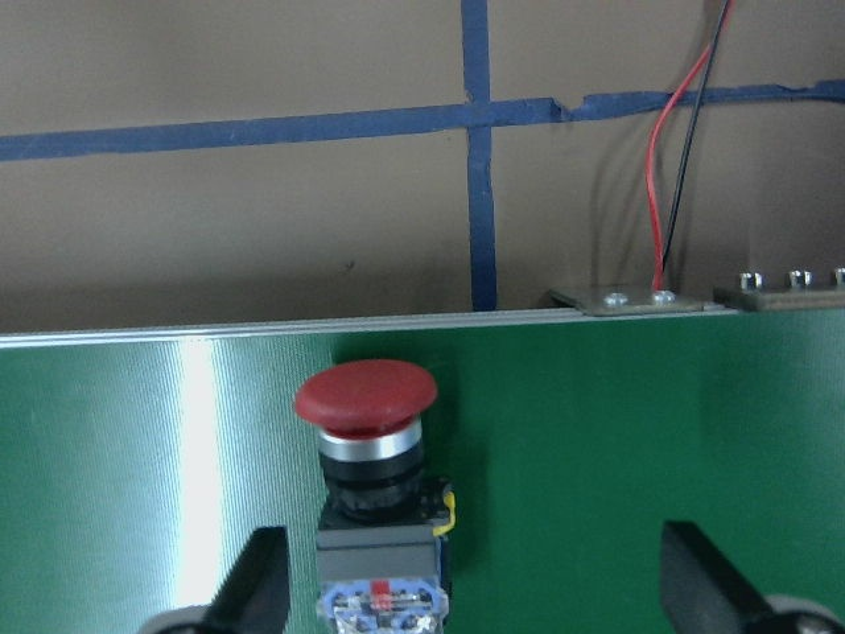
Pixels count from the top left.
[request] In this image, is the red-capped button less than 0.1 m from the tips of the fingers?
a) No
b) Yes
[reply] b)
